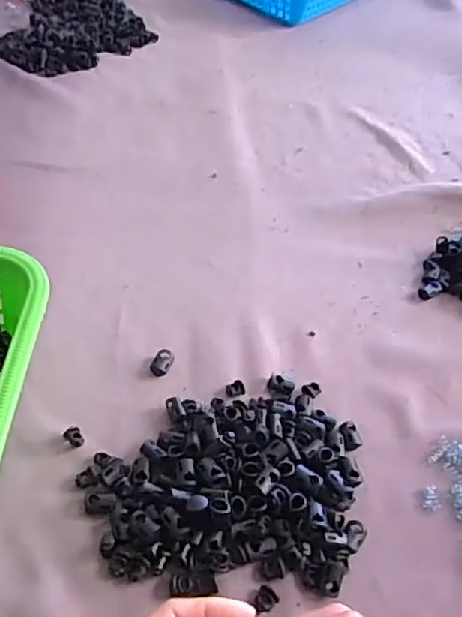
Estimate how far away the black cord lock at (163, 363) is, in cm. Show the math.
Edge pixels: (170, 350), (153, 376)
Real size ≈ 2.4 cm
Size in pixels = sqrt((170 - 153)^2 + (376 - 350)^2) = 31 px
Focal length ≈ 580 px
Depth = focal length * real size / size in pixels = 580 * 2.4 / 31 = 44.9 cm
